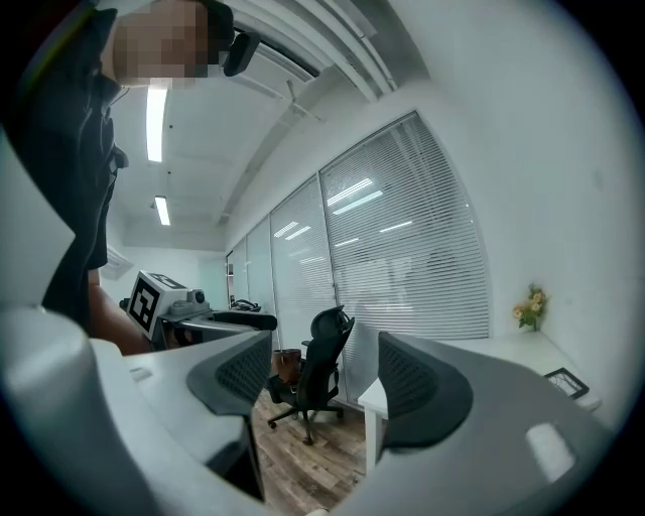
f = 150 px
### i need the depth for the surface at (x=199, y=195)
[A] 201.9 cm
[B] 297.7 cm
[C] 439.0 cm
[B]

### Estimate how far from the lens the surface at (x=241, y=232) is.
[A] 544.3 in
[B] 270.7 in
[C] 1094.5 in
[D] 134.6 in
[D]

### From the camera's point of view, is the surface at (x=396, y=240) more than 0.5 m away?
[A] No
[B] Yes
[B]

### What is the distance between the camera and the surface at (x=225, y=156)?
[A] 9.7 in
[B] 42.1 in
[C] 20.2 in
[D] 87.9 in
[D]

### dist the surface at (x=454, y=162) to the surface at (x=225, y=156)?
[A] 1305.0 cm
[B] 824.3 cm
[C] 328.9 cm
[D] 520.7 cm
[C]

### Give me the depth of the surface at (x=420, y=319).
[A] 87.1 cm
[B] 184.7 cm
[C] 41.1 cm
[A]

